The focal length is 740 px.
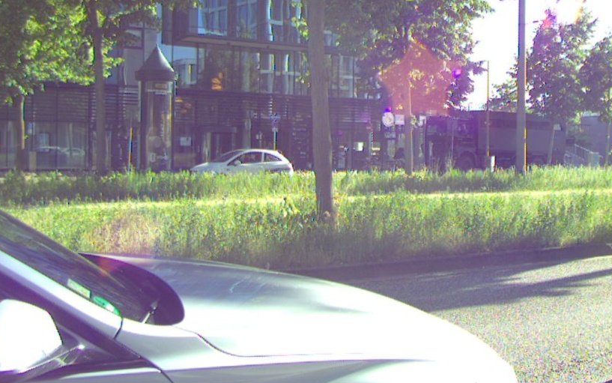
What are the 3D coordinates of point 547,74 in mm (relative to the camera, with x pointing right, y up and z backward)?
(13920, 6494, -41977)

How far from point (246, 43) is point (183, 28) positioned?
5804mm

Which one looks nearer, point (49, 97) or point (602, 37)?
point (602, 37)

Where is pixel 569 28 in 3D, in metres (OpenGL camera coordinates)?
(15.37, 9.18, -42.37)

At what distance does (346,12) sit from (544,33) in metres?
25.4

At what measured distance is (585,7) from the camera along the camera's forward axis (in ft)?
143

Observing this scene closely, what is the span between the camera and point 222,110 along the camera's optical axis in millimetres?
47435

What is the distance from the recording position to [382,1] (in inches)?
843

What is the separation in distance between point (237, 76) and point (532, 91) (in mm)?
18735

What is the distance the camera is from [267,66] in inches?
2164

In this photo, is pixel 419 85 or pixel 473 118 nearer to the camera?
pixel 419 85

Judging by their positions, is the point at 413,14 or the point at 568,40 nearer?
the point at 413,14

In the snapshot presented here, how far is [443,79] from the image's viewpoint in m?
36.5

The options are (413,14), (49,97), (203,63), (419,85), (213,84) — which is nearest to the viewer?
(413,14)

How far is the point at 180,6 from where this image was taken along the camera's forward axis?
2087 centimetres

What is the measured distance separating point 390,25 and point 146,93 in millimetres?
11886

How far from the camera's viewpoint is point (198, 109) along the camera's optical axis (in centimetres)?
4680

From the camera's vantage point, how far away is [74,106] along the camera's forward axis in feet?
143

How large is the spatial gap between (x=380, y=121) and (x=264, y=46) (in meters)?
10.1

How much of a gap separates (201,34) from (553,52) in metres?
21.5

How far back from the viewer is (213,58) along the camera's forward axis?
53.0m

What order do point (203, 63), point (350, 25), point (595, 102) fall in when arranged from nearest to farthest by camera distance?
point (350, 25), point (595, 102), point (203, 63)

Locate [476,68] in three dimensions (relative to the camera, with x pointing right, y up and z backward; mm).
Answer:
(8819, 6163, -37939)
